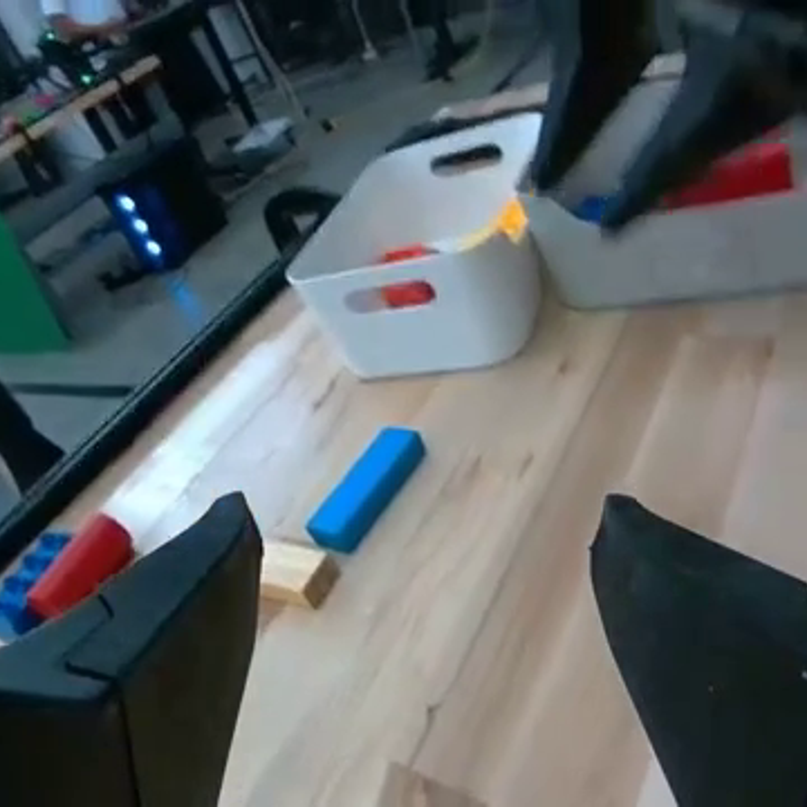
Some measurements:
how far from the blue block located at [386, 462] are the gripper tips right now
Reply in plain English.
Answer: My estimate: 26.9 cm.
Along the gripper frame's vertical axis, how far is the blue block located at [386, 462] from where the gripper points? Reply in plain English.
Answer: Shift 9.9 cm down.
